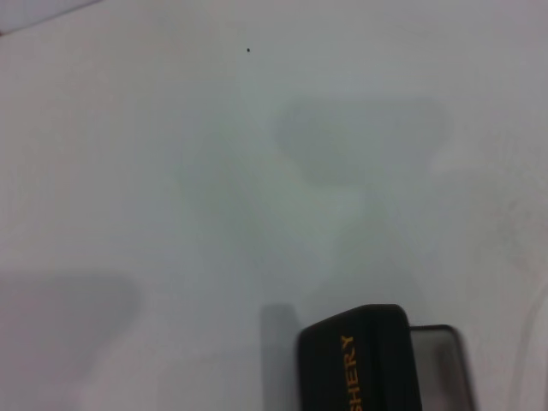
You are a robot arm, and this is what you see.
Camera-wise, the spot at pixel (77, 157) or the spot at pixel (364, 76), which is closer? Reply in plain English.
The spot at pixel (77, 157) is closest.

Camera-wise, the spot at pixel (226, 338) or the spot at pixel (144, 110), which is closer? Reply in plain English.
The spot at pixel (226, 338) is closest.

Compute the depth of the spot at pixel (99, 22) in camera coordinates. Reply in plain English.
Estimated at 311 mm.

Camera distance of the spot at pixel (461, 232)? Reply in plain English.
About 297 mm.

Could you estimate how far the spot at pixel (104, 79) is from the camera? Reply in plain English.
The depth is 298 mm.

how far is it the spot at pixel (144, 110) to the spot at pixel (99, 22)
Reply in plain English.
I'd say 65 mm.

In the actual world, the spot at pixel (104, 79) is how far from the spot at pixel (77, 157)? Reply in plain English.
My estimate is 51 mm.

